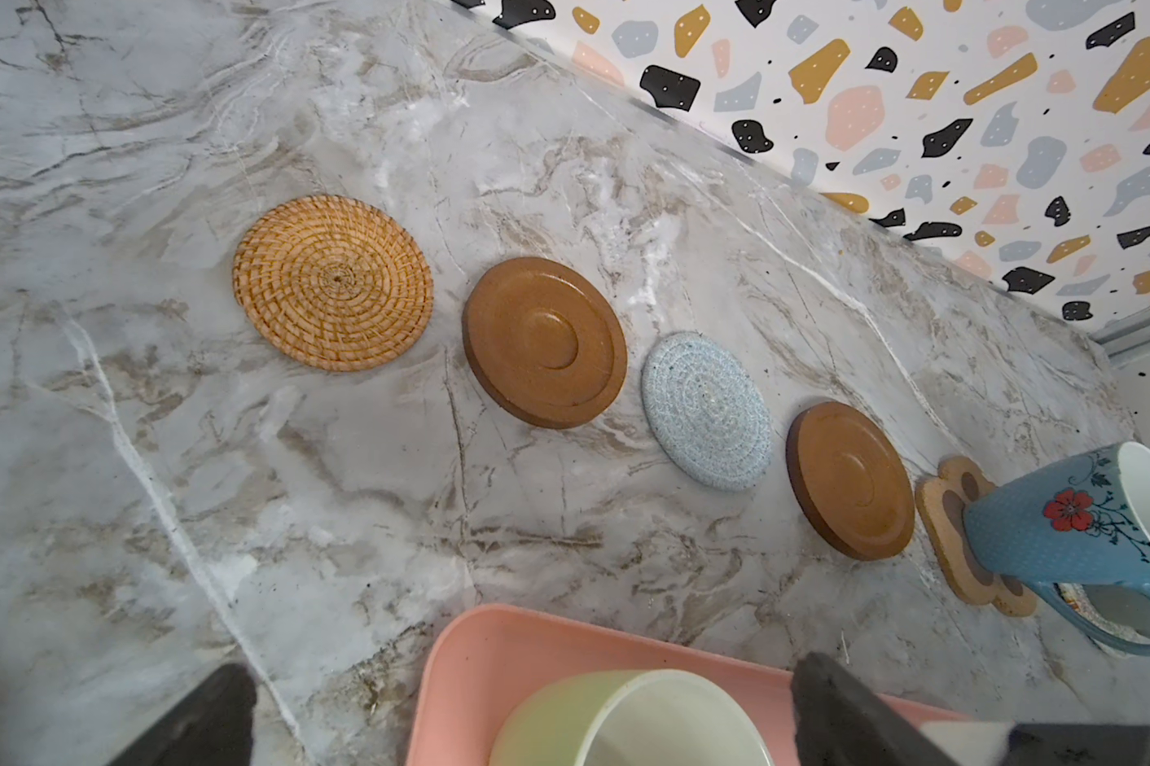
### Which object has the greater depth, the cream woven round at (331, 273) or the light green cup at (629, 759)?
the cream woven round

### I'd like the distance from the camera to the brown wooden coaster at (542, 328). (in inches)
13.7 in

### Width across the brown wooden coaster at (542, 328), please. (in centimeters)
10.7 cm

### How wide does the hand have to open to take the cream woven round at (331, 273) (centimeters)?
10.6 cm

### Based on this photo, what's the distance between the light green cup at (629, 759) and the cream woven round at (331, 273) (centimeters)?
26.8 cm

